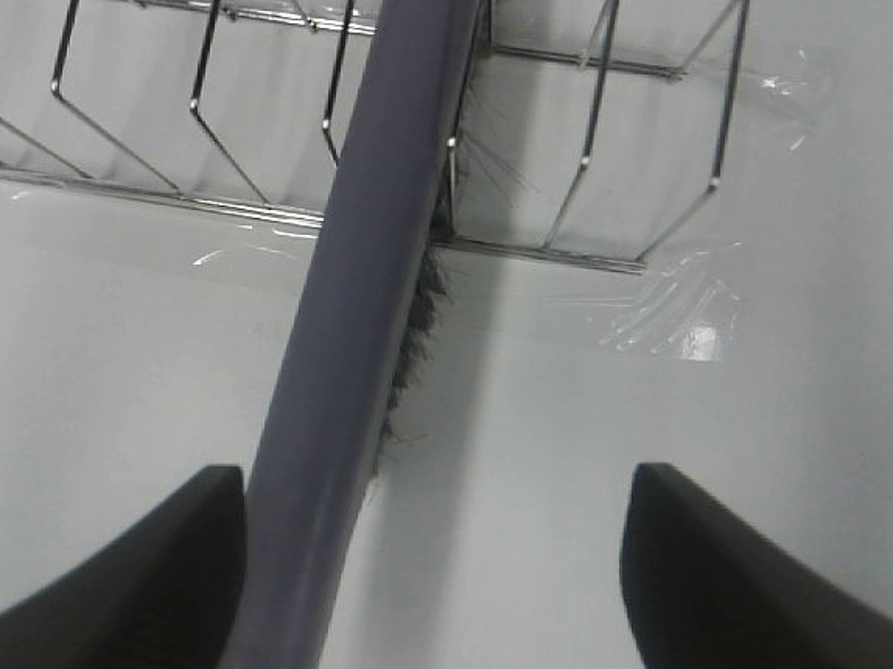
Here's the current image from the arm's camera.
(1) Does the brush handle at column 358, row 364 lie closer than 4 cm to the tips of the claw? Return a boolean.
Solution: False
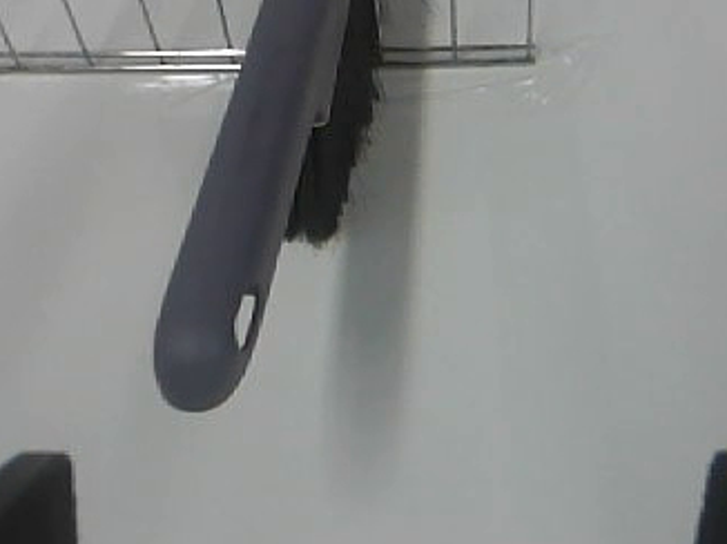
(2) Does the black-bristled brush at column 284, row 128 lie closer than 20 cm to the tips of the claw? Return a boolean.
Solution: False
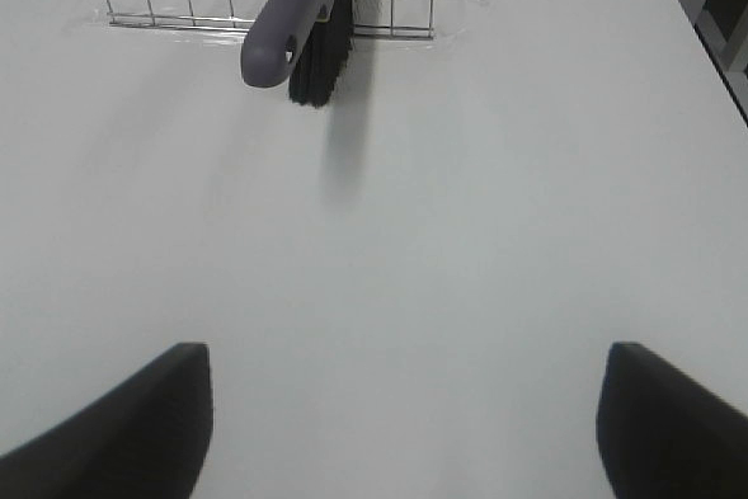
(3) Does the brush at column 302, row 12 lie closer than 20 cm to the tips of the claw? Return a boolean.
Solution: False
